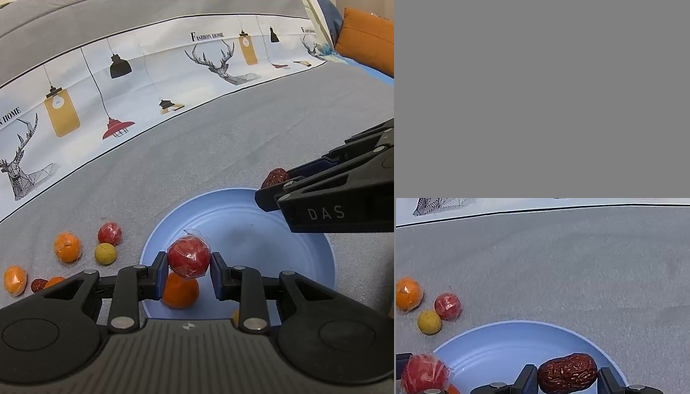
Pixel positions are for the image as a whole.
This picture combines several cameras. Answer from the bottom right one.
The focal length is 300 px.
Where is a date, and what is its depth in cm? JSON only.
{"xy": [568, 373], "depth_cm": 13.7}
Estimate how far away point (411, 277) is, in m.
0.36
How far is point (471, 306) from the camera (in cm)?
32.2
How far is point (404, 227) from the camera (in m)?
0.45
